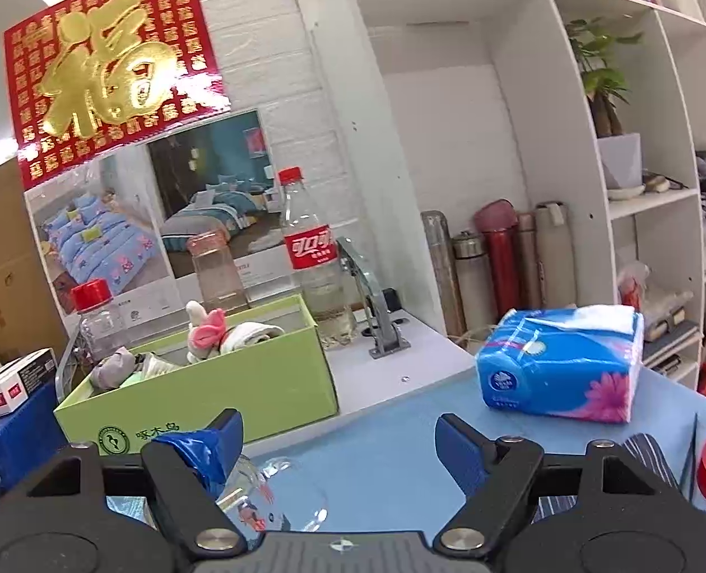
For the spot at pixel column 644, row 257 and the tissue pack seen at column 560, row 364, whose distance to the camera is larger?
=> The spot at pixel column 644, row 257.
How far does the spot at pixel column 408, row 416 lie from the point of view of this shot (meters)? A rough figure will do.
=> Around 0.36m.
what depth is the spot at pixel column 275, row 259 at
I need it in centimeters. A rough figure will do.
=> Around 64cm.
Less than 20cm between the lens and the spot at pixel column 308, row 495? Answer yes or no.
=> No.
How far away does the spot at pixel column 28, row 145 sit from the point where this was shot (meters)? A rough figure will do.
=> Around 0.50m.
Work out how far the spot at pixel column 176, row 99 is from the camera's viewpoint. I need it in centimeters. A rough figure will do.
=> Around 56cm.
